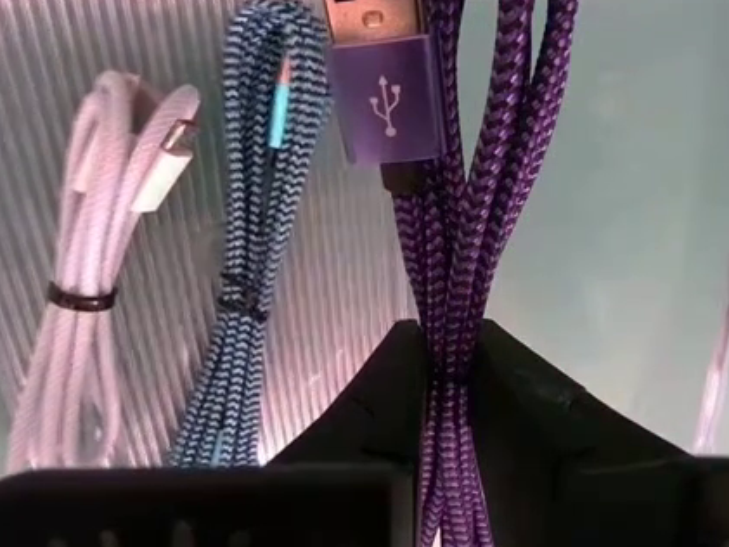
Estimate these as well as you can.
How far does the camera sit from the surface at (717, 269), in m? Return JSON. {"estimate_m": 0.260}
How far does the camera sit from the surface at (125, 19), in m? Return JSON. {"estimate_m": 0.127}
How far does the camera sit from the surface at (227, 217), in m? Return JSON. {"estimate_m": 0.145}
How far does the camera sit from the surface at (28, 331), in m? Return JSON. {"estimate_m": 0.144}
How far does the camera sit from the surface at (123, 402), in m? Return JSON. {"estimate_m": 0.158}
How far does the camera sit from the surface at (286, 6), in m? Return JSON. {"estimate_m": 0.130}
